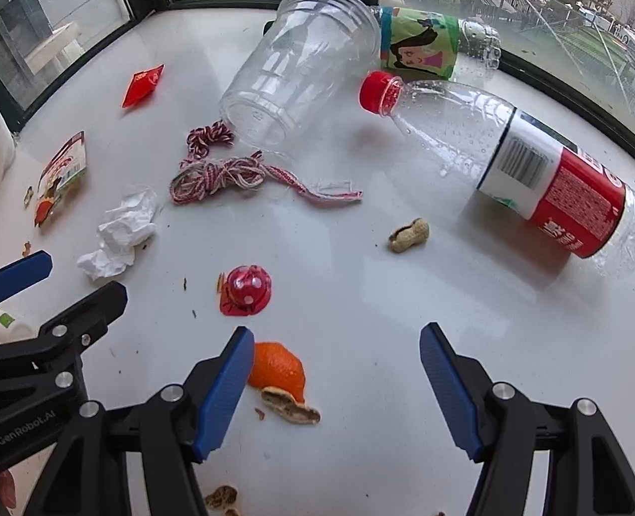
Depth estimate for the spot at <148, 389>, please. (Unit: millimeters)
It's about 156 mm away.
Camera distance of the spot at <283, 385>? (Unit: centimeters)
The camera is 14.8 cm from the spot at <283, 385>.
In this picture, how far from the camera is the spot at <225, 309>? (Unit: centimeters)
It's 17.2 cm away.
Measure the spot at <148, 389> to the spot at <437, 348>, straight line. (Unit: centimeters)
~16.5 cm
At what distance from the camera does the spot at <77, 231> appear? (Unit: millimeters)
Roughly 213 mm.
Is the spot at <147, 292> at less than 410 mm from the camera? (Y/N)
Y.
